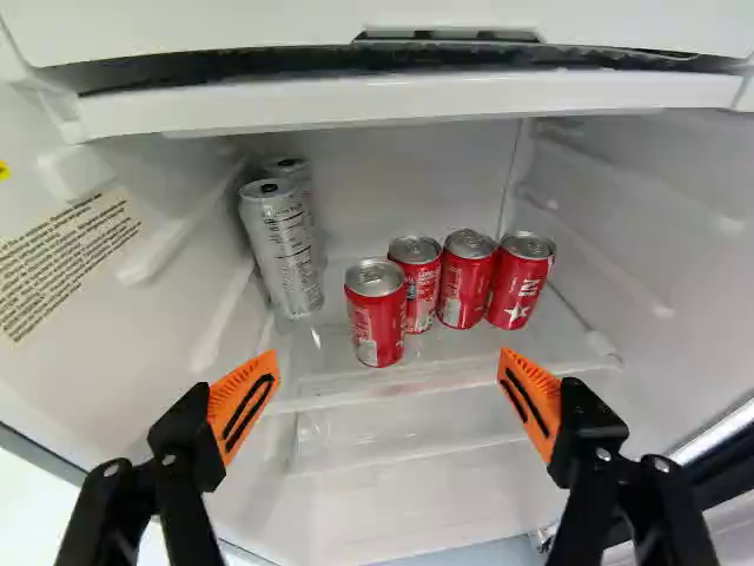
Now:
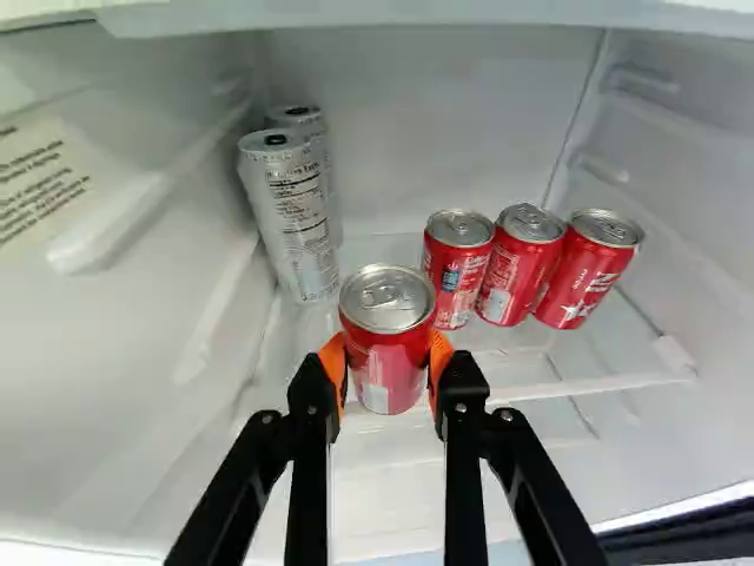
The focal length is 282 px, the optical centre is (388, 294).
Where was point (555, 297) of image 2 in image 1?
[499, 302]
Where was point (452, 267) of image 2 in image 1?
[409, 280]
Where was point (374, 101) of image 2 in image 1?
[348, 152]
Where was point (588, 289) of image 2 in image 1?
[521, 294]
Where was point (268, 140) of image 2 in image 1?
[262, 188]
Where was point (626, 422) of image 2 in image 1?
hidden
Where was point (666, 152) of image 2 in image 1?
[579, 184]
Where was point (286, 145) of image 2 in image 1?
[277, 192]
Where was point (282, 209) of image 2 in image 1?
[274, 240]
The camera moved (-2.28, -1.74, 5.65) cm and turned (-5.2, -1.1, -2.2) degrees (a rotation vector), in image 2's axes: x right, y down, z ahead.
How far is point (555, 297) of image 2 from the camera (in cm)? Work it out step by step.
In image 1: (499, 302)
Lens distortion: small
With the camera's turn undone = (499, 302) rotated by (5.2, 1.1, 2.2) degrees = (506, 281)
Parallax in x = 506 - 555 = -49 px
Pixels from centre = 506 - 388 = 118 px
Depth = (focal length * move right - pixels from centre * move ahead) / parallax = (282 * (-2.28) - 118 * 5.65) / (-49) = (-642.96 - 666.7) / (-49) = -1309.66 / (-49) = 26.7 cm
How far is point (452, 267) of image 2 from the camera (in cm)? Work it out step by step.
In image 1: (409, 280)
Lens distortion: small
With the camera's turn undone = (409, 280) rotated by (5.2, 1.1, 2.2) degrees = (416, 255)
Parallax in x = 416 - 452 = -36 px
Pixels from centre = 416 - 388 = 28 px
Depth = (focal length * move right - pixels from centre * move ahead) / parallax = (282 * (-2.28) - 28 * 5.65) / (-36) = (-642.96 - 158.2) / (-36) = -801.16 / (-36) = 22.3 cm
